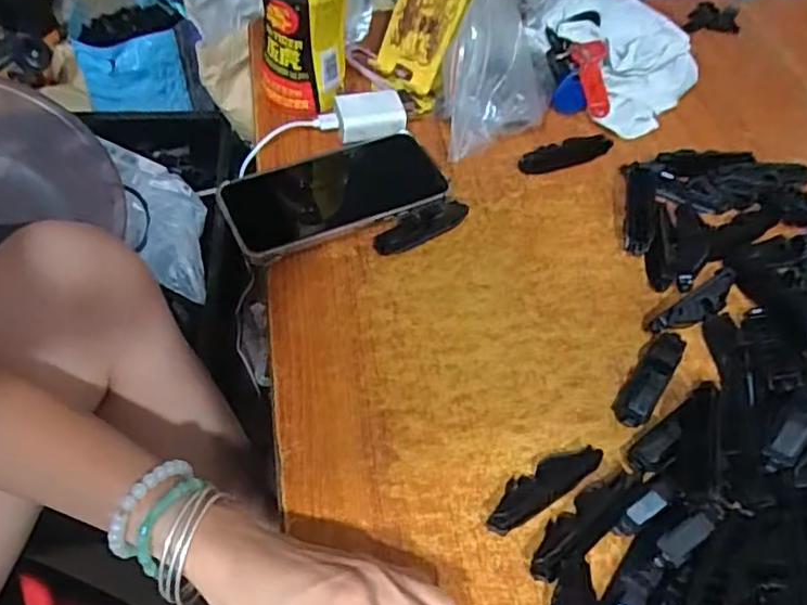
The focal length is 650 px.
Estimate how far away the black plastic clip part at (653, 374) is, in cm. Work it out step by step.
Edges: (674, 332), (623, 425)
Real span: about 6.7 cm
Apparent span = sqrt((674 - 623)^2 + (425 - 332)^2) = 106 px
Distance from the camera = focal length * real span / apparent span = 650 * 6.7 / 106 = 41.1 cm
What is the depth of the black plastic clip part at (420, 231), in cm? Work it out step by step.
Edges: (375, 250), (467, 205)
Real span: about 7.6 cm
Apparent span = sqrt((467 - 375)^2 + (250 - 205)^2) = 102 px
Distance from the camera = focal length * real span / apparent span = 650 * 7.6 / 102 = 48.4 cm
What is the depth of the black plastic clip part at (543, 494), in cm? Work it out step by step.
Edges: (486, 525), (601, 450)
Real span: about 7.8 cm
Apparent span = sqrt((601 - 486)^2 + (525 - 450)^2) = 137 px
Distance from the camera = focal length * real span / apparent span = 650 * 7.8 / 137 = 37.0 cm
